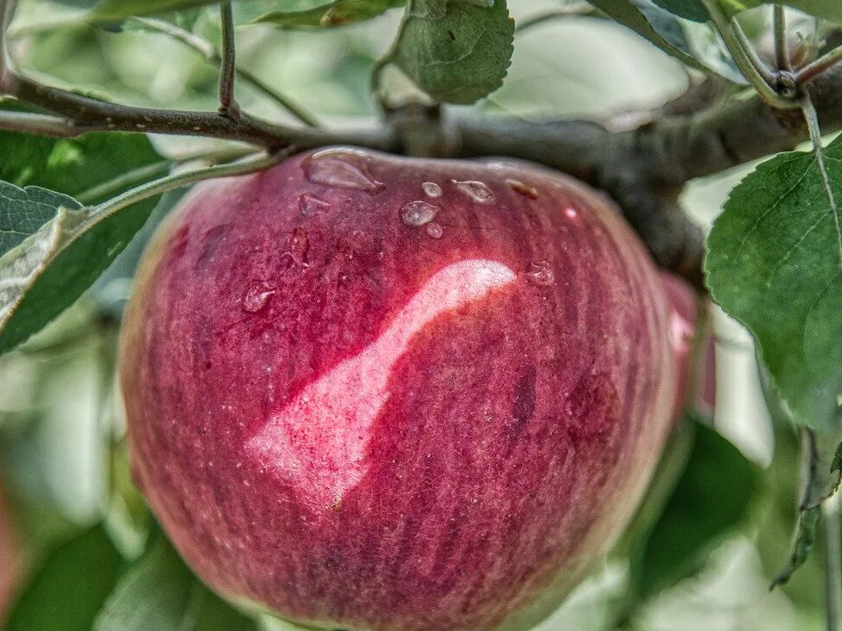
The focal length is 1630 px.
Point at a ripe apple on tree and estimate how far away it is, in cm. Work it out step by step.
Location: (399, 391)
Edges: (126, 395), (685, 378)
Size in the image = √((685 − 126)² + (395 − 378)²) = 559 px
True size ≈ 7.8 cm
Depth = focal length × true size / size in the image = 1630 × 7.8 / 559 = 22.7 cm
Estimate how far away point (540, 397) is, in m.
0.22
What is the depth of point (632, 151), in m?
0.29
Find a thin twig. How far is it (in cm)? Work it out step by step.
Location: (174, 185)
Edges: (75, 231), (277, 157)
Size in the image = √((277 − 75)² + (231 − 157)²) = 215 px
True size ≈ 3.0 cm
Depth = focal length × true size / size in the image = 1630 × 3.0 / 215 = 22.7 cm
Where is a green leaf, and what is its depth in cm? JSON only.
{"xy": [821, 264], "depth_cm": 21.0}
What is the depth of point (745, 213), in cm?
21.6
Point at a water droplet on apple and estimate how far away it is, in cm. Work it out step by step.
Location: (341, 170)
Edges: (303, 162), (386, 185)
Size in the image = √((386 − 303)² + (185 − 162)²) = 86 px
True size ≈ 1.2 cm
Depth = focal length × true size / size in the image = 1630 × 1.2 / 86 = 22.7 cm
